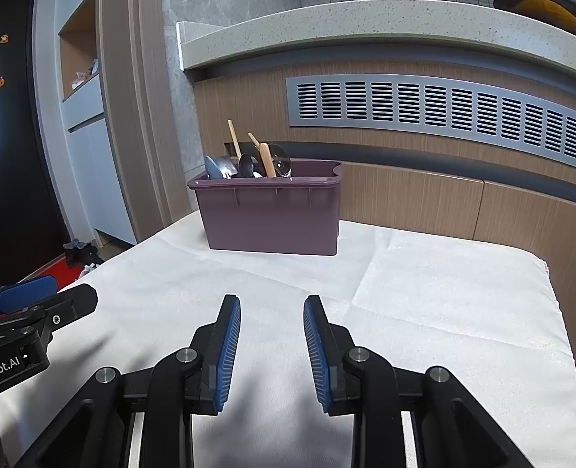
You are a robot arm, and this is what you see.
<question>Is the spot at pixel (110, 383) more remote from the camera than the utensils at (249, 161)?</question>
<answer>no</answer>
<question>camera to the purple bin at (271, 213) distance pls
Measure in metres. A rough figure will do. Digits only.</question>
<answer>0.33</answer>
<question>Where along the depth axis is the spot at pixel (114, 347), counting from the camera, in metres? A rough figure will do. Digits only.</question>
<answer>0.21</answer>
<question>Given the spot at pixel (240, 177) and the spot at pixel (78, 162), return the one closer to the camera.</question>
<answer>spot at pixel (240, 177)</answer>
<question>What is the depth value of the spot at pixel (112, 127), in metres? A rough figure will do. Digits only.</question>
<answer>0.43</answer>
<question>depth from camera for the spot at pixel (275, 162)
Measure in metres. A rough figure will do. Digits only.</question>
<answer>0.36</answer>
<question>Tell me how far into the scene the spot at pixel (488, 107) sits, measured from the camera. Measure in metres. A rough figure will do. Digits only.</question>
<answer>0.25</answer>
<question>What is the distance between the purple bin at (271, 213) and the utensils at (249, 161), measured point to point, in metres? A rough figure will do. Digits only.</question>
<answer>0.10</answer>
